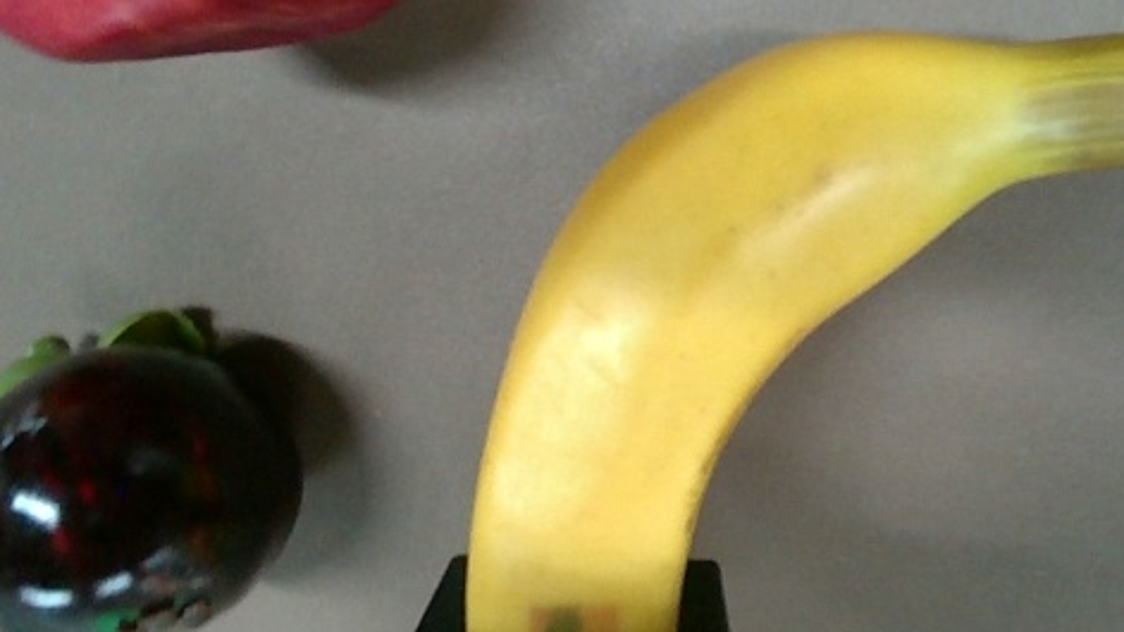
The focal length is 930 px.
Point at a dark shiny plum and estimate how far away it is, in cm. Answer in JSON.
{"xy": [115, 499], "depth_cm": 16.0}
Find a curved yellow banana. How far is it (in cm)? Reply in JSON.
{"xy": [657, 428], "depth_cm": 12.5}
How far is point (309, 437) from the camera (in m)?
0.201
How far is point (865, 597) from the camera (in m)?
0.179
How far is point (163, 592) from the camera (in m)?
0.163
